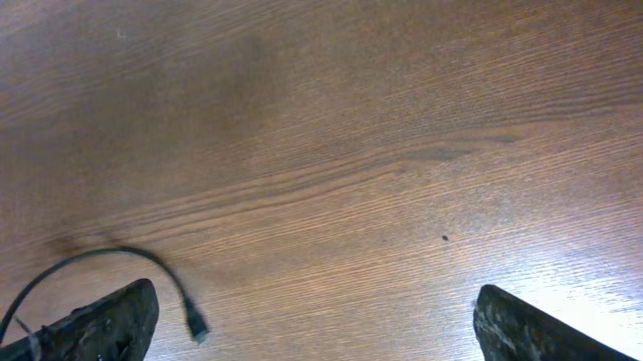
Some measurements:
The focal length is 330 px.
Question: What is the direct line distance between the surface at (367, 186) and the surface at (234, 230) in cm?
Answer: roughly 13.2 cm

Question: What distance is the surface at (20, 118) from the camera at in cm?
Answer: roughly 36.1 cm

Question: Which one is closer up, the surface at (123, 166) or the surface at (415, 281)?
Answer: the surface at (415, 281)

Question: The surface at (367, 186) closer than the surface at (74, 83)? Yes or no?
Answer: yes

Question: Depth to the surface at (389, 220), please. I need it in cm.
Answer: roughly 28.8 cm

